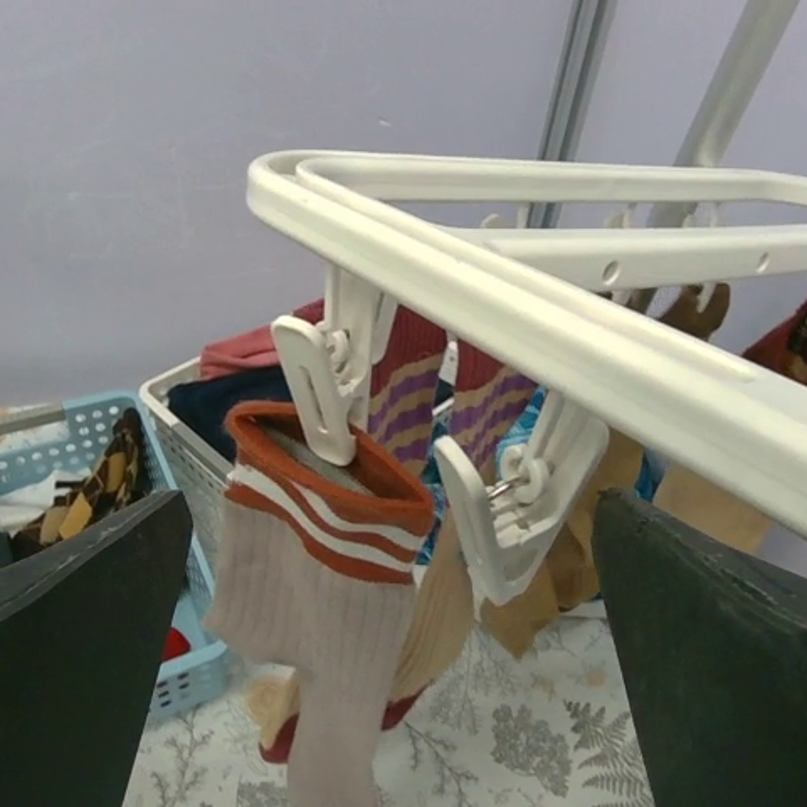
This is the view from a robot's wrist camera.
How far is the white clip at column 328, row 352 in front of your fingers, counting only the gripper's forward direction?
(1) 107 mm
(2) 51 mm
(2)
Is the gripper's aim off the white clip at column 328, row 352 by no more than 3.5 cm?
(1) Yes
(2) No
(1)
